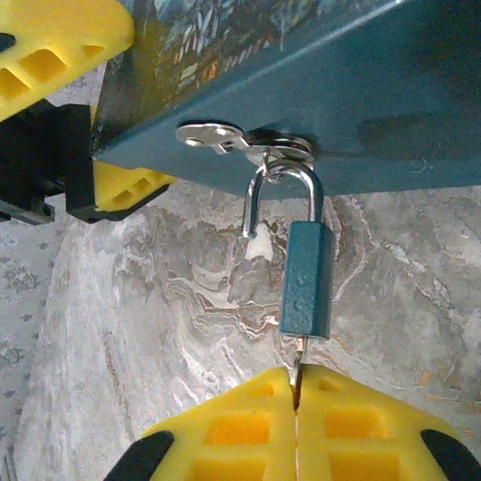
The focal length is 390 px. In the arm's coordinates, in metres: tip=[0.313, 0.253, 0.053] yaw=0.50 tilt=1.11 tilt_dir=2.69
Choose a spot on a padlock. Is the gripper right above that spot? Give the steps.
Padlock: at (306, 308)
Where the gripper would land: (392, 388)
Error right in the image: about 0.018 m (as if seen from straight overhead; perspective puts the point's pixel left of the landing spot)
Error up in the image: about 0.015 m
Image right, in the arm's axes = (cos(yaw), sin(yaw)) = (cos(0.50), sin(0.50)) = (0.878, 0.479)
Image up, in the arm's axes = (-sin(yaw), cos(yaw)) = (-0.479, 0.878)
Move = error right * image right + error up * image up = 0.018 * (0.878, 0.479) + 0.015 * (-0.479, 0.878) = (0.009, 0.022) m
Target = tip + move = (0.313, 0.253) + (0.009, 0.022) = (0.322, 0.275) m
Length of the move = sqrt(0.009^2 + 0.022^2) = 0.024 m
Lined up (within 0.02 m)? 0.024 >= 0.02, so no
